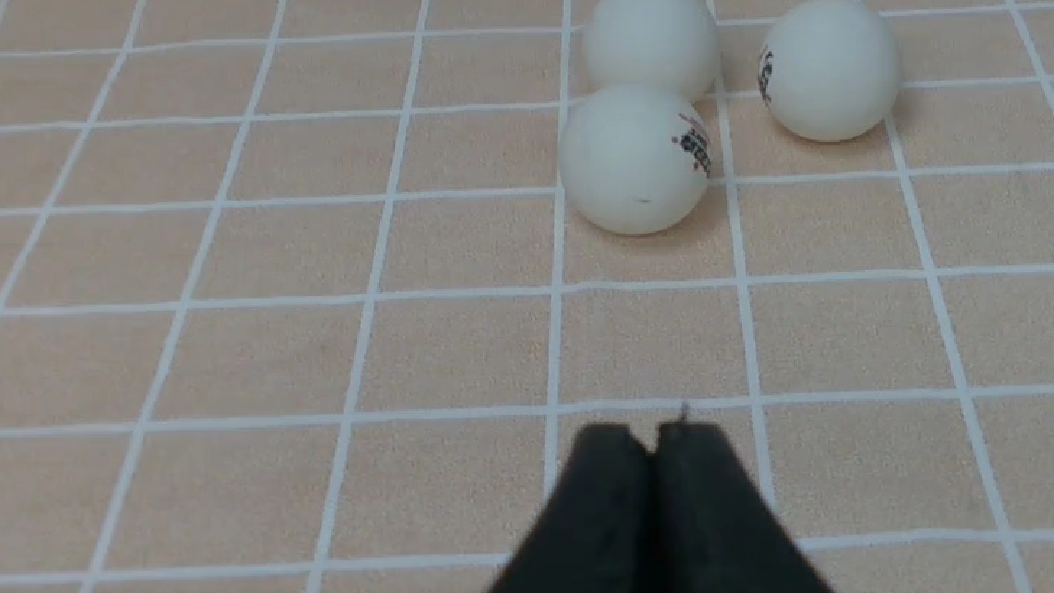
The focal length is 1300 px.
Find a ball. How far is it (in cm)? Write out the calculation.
Position in the image: (827, 52)
Endpoints: (758, 70), (901, 70)
Apparent size = 901 − 758 = 143 px
True size ≈ 3.9 cm
Distance = focal length × true size ÷ apparent size = 1300 × 3.9 ÷ 143 = 35.5 cm
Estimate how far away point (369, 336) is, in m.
0.32
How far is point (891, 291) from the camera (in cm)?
32.8
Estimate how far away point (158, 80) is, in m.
0.41
